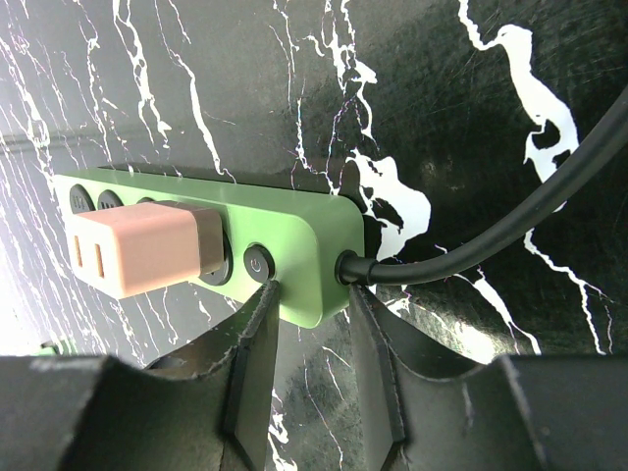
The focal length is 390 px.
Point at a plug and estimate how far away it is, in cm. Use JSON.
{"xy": [130, 250], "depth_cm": 12.6}
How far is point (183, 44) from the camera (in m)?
0.186
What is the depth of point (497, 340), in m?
0.130
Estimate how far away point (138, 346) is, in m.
0.351
